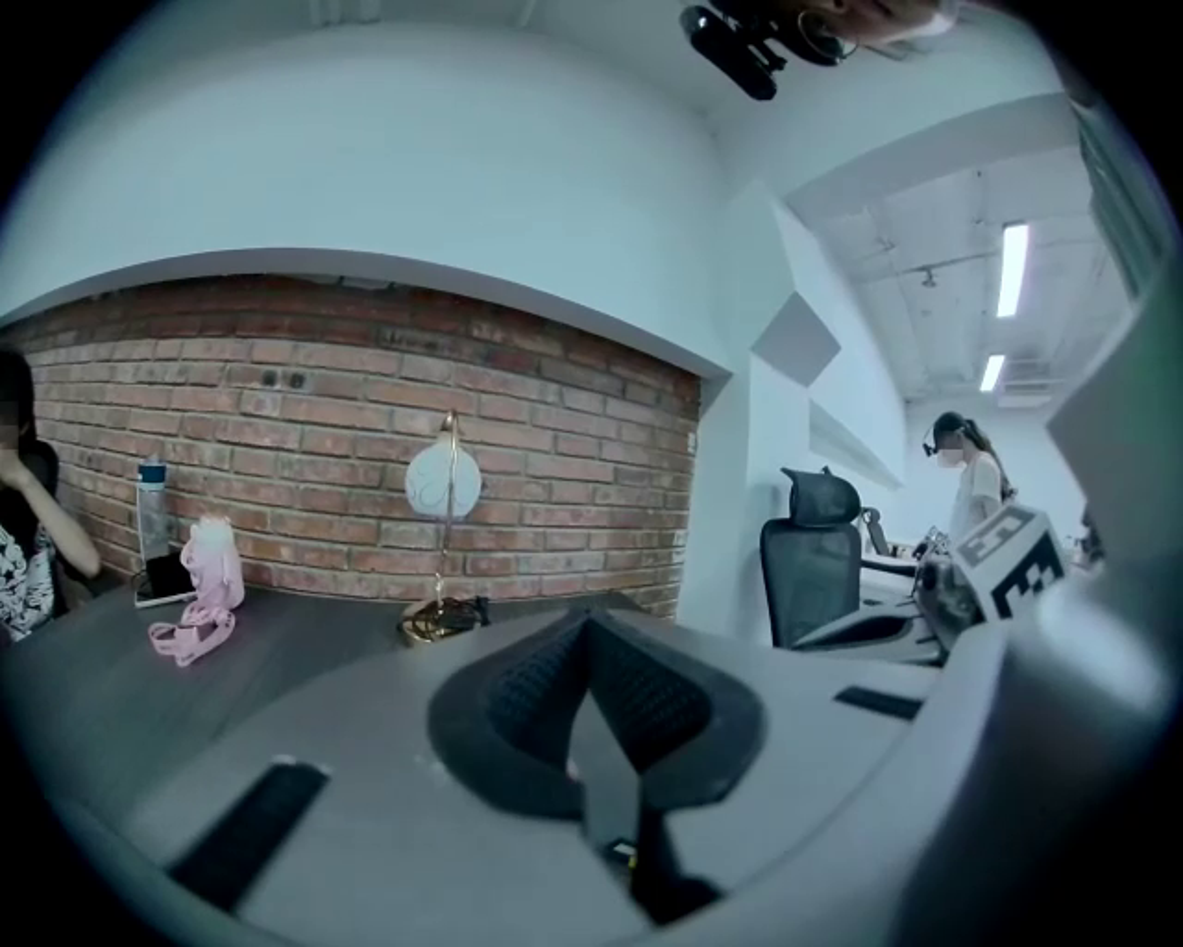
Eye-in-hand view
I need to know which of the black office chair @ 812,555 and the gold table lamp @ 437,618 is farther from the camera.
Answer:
the black office chair
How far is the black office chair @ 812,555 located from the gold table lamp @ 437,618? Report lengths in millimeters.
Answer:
892 mm
